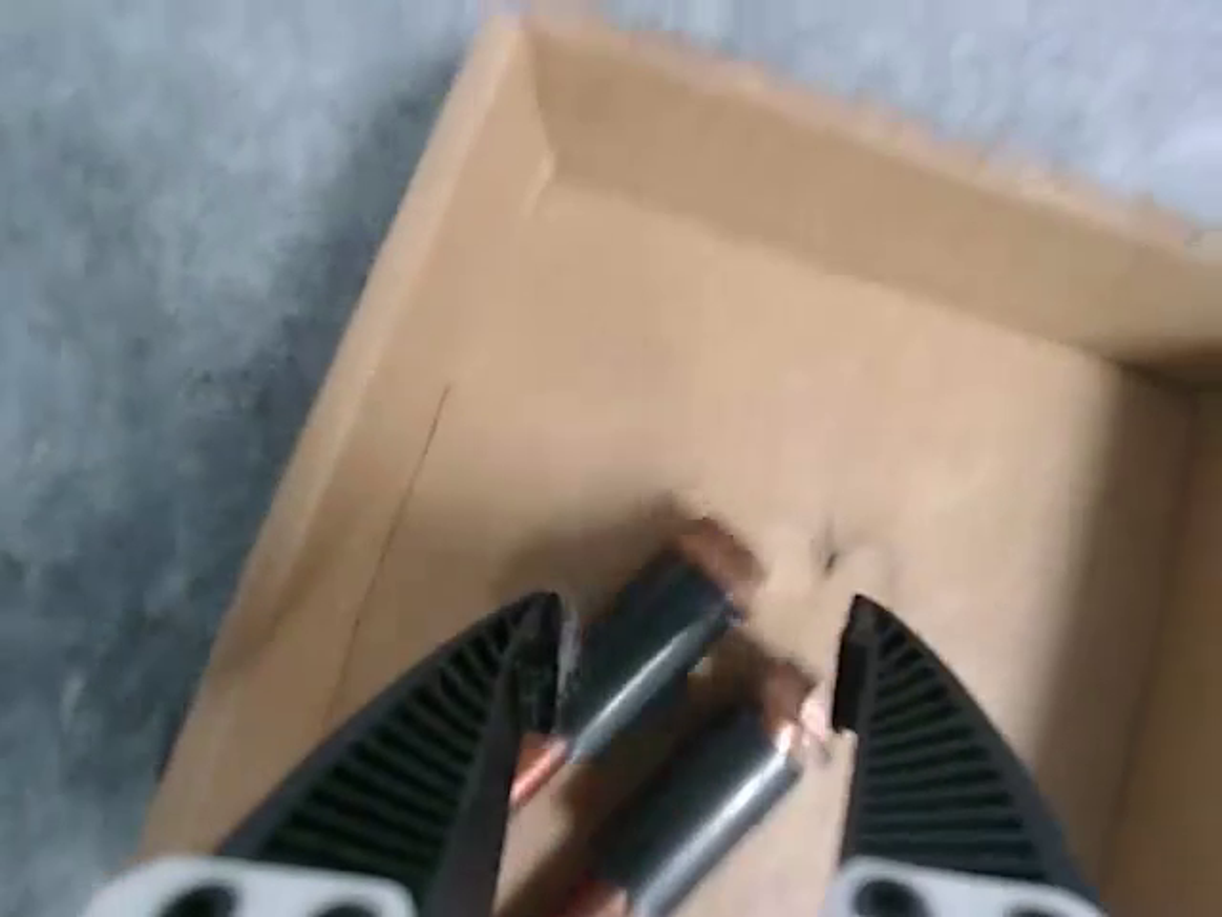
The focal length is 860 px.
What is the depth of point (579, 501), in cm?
15.7
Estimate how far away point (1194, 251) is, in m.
0.133
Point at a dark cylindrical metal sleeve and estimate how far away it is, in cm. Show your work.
Location: (715, 791)
Edges: (657, 776), (731, 847)
Size in the image = sqrt((731 - 657)**2 + (847 - 776)**2) = 103 px
Real size ~ 1.5 cm
Distance = focal length * real size / size in the image = 860 * 1.5 / 103 = 12.5 cm
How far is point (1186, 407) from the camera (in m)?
0.169
